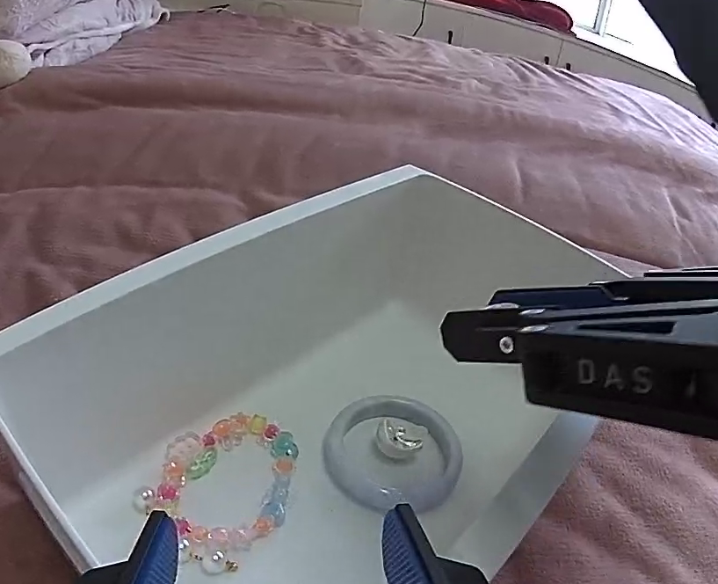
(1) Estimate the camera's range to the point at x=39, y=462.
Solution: It's 19.4 centimetres away.
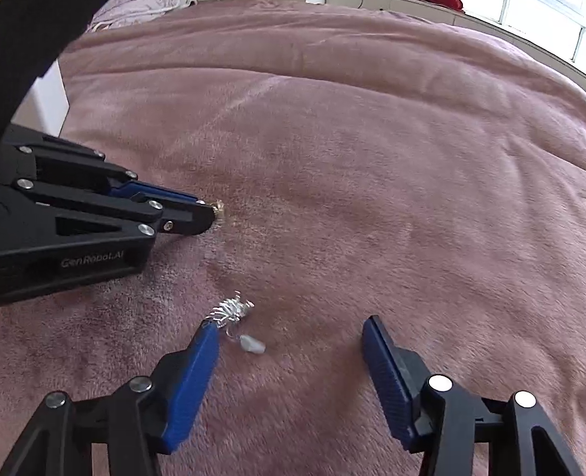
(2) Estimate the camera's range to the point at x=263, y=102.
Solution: It's 26.7 centimetres away.
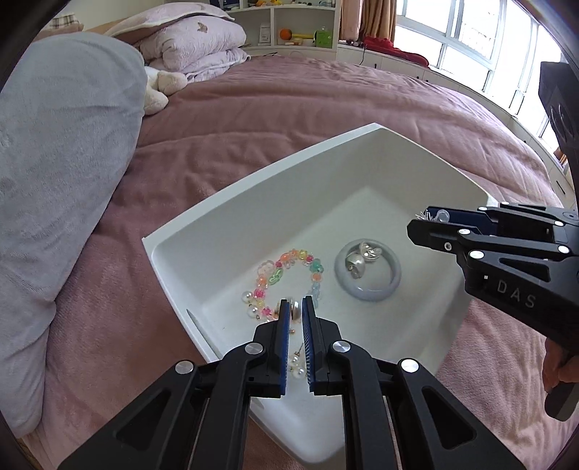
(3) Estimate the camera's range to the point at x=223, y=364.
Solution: It's 6.9 centimetres away.
